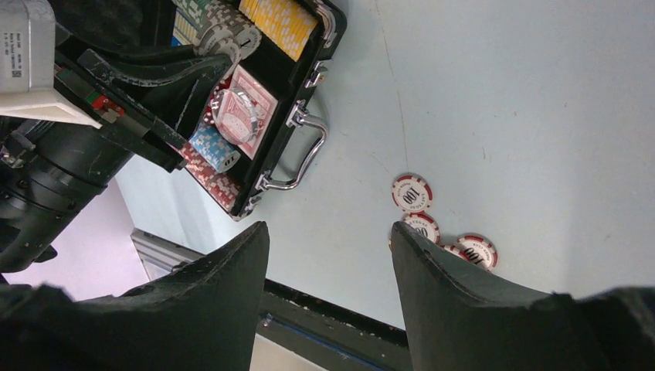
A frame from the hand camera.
Tell me how far into the scene the point at <582, 157> sits, measured from the camera.
[A] 5.1cm [B] 2.4cm [C] 10.9cm [D] 23.2cm
D
Is the point at <324, 97> in front of the point at <602, 114>, as seen from the camera?
[A] No [B] Yes
A
Please determine how far apart the point at <525, 175> and the point at <582, 157> are.
[A] 2.4cm [B] 9.5cm [C] 6.0cm [D] 3.8cm
D
Distance, the point at <111, 267> to the point at <602, 114>?
[A] 146.3cm [B] 92.9cm
B
what is distance of the point at <525, 175> to the camera
[A] 25.8cm [B] 18.1cm
A
